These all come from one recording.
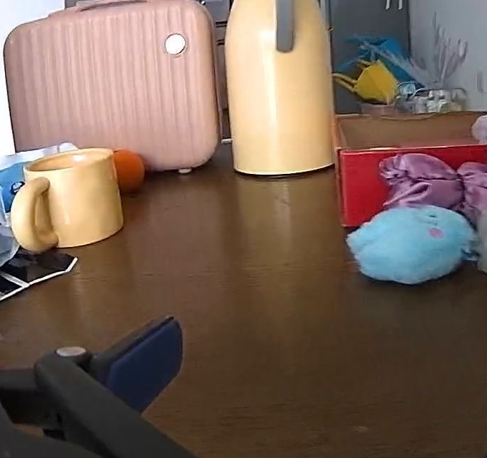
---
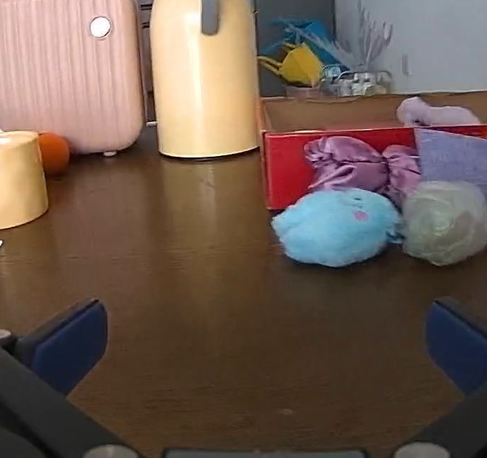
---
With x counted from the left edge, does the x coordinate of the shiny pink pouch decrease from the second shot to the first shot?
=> No.
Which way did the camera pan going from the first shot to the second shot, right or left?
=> Right.
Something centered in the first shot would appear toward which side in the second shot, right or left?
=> Left.
